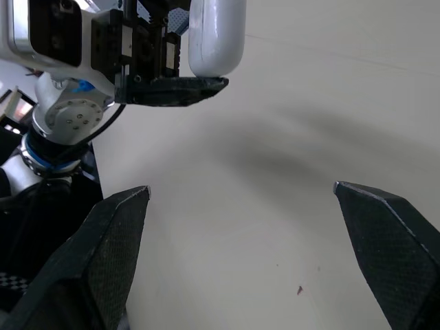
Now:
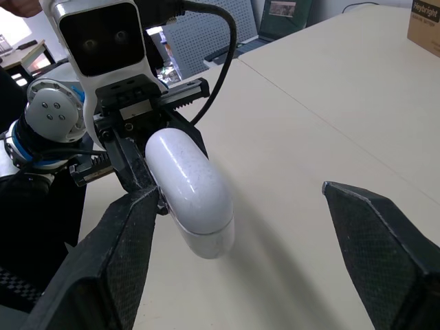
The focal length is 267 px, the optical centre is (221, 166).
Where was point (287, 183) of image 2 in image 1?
[278, 97]
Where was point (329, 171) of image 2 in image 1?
[312, 72]
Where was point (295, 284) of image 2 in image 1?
[309, 165]
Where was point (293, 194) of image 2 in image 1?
[287, 102]
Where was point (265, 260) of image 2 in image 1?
[279, 160]
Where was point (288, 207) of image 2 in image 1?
[285, 114]
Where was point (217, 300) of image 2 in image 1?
[249, 203]
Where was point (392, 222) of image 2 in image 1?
on the gripper
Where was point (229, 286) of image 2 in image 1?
[255, 190]
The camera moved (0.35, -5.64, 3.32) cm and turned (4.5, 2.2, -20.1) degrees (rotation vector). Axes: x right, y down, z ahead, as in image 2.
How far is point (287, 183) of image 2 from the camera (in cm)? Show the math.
In image 1: (278, 97)
Lens distortion: small
Corrected for the turn = (278, 97) rotated by (-4.5, -2.2, 20.1) degrees = (283, 140)
Parallax in y = 140 - 183 = -43 px
Pixels from centre = 140 - 166 = -26 px
Depth = (focal length * move down - pixels from centre * move ahead) / parallax = (267 * (-5.64) - (-26) * 3.32) / (-43) = (-1505.88 - (-86.32)) / (-43) = -1419.56 / (-43) = 33.0 cm
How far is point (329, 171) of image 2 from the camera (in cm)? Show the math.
In image 1: (312, 72)
Lens distortion: small
Corrected for the turn = (312, 72) rotated by (-4.5, -2.2, 20.1) degrees = (321, 129)
Parallax in y = 129 - 171 = -42 px
Pixels from centre = 129 - 166 = -37 px
Depth = (focal length * move down - pixels from centre * move ahead) / parallax = (267 * (-5.64) - (-37) * 3.32) / (-42) = (-1505.88 - (-122.84)) / (-42) = -1383.04 / (-42) = 32.9 cm
